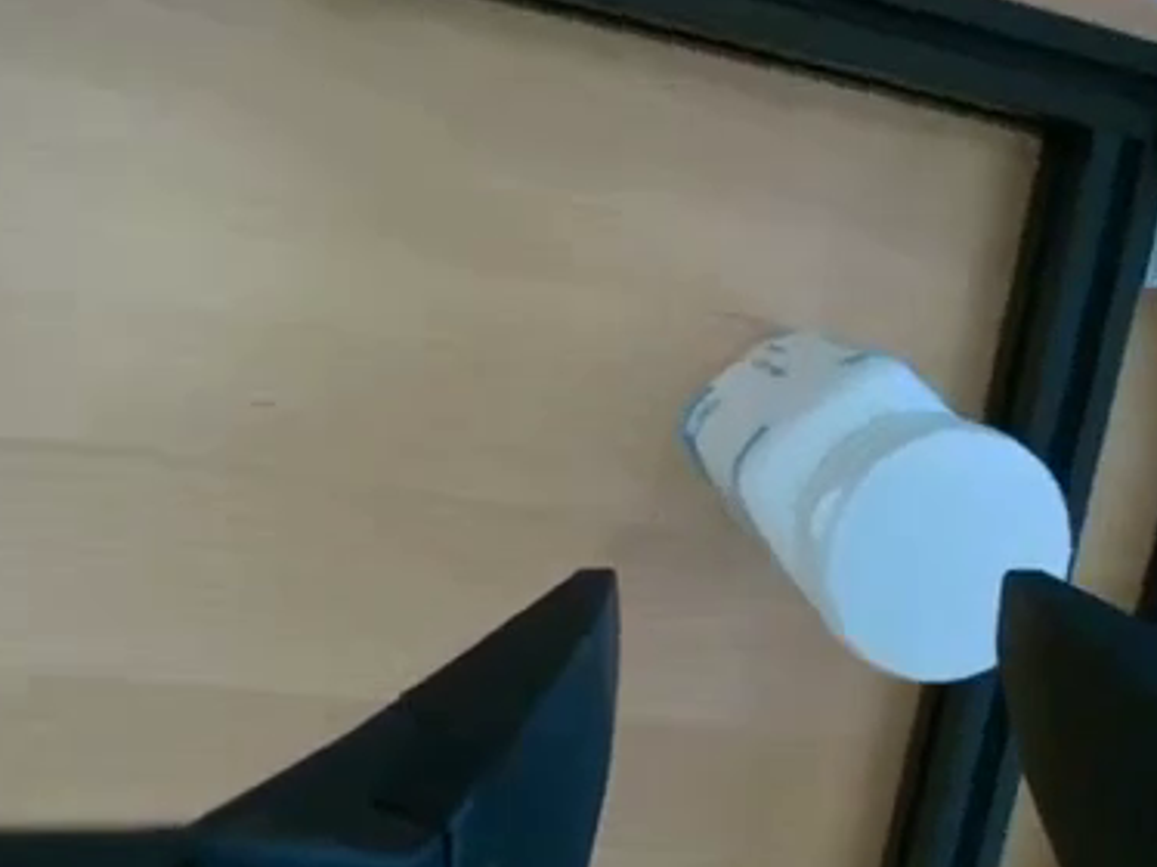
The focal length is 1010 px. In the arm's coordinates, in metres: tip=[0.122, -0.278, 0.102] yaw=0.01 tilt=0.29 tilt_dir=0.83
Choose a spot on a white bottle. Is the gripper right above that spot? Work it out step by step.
White bottle: at (861, 496)
Where the gripper would land: (664, 456)
Gap right in the picture ~ 0.017 m
Gap up in the picture ~ 0.006 m (as if seen from straight overhead; perspective puts the point's pixel below the landing spot)
Picture right, in the arm's axes = (cos(yaw), sin(yaw)) = (cos(0.01), sin(0.01)) = (1.000, 0.010)
Picture up, in the arm's axes = (-sin(yaw), cos(yaw)) = (-0.010, 1.000)
Move = gap right * picture right + gap up * picture up = 0.017 * (1.000, 0.010) + 0.006 * (-0.010, 1.000) = (0.017, 0.006) m
Goal = tip + move = (0.122, -0.278) + (0.017, 0.006) = (0.139, -0.272) m
Distance to move = sqrt(0.017**2 + 0.006**2) = 0.018 m
Lined up (within 0.02 m)? 0.018 < 0.02, so yes
